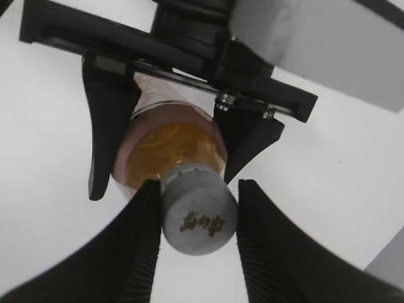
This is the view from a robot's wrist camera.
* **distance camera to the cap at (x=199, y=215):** 10.8 cm
